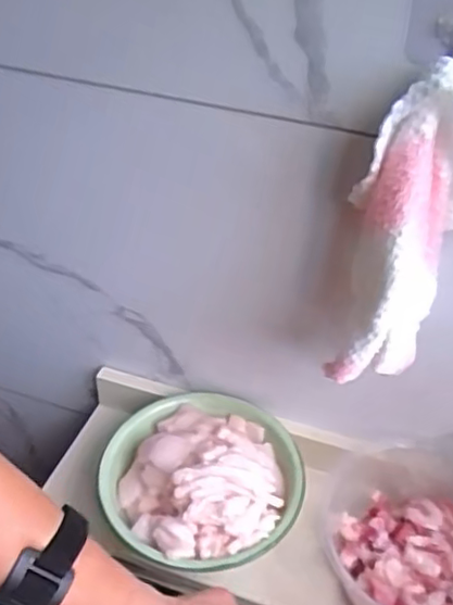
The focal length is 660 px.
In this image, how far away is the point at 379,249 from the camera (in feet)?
1.458

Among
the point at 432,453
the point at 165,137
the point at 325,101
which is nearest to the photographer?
the point at 325,101

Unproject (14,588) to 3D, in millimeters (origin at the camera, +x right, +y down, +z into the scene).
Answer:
(-125, 168, 401)

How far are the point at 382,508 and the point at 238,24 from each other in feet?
1.371

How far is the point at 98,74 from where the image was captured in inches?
19.58

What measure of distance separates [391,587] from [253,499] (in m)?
0.128

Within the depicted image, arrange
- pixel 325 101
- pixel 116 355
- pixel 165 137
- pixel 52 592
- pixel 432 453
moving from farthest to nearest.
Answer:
pixel 116 355, pixel 432 453, pixel 165 137, pixel 325 101, pixel 52 592

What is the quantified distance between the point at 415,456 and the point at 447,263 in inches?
7.90

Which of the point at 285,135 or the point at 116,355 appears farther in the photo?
the point at 116,355

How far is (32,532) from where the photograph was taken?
0.411 meters

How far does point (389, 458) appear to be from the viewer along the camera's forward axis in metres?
0.627

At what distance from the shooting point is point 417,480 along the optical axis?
2.022 feet

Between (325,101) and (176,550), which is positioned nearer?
(325,101)

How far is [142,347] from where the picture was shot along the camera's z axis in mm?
669

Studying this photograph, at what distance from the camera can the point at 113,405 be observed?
710 millimetres

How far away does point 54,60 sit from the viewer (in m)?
0.508

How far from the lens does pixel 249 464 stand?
1.845 ft

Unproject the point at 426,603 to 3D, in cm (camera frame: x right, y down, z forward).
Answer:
(15.8, 23.7, 53.3)

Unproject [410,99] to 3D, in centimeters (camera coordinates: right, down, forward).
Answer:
(11.0, -12.1, 39.1)

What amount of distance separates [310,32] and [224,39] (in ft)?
0.195

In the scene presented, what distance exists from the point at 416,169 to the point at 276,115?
0.113m

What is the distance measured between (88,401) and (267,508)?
27.2 cm

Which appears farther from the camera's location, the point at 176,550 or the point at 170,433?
the point at 170,433
